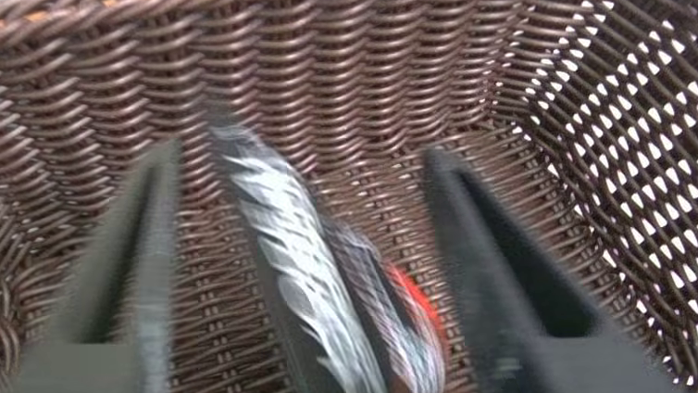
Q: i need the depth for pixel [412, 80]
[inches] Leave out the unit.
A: 9.6
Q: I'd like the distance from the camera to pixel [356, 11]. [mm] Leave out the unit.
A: 198
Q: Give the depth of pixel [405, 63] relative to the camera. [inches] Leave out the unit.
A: 9.2
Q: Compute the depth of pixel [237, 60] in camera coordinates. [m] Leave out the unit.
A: 0.192
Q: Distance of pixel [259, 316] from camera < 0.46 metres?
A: Yes.
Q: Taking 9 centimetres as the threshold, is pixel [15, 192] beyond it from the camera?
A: Yes.
